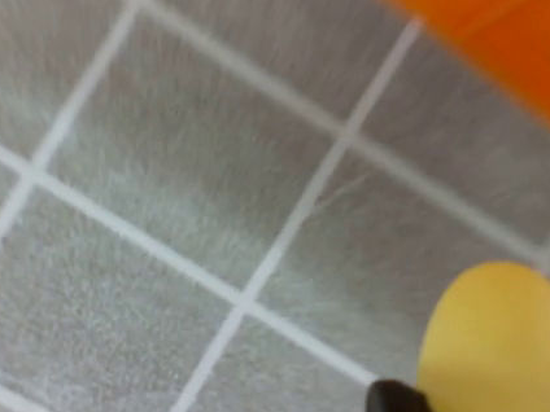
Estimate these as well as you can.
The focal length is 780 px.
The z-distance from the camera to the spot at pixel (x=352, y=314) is 159 millimetres.
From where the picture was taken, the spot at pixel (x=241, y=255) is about 156 millimetres away.
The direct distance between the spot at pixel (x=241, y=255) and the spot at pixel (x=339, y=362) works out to 29 millimetres.
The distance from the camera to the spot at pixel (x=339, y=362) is 158 millimetres.
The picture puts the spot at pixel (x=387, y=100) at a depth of 161 millimetres.
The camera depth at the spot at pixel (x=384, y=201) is 161 millimetres.
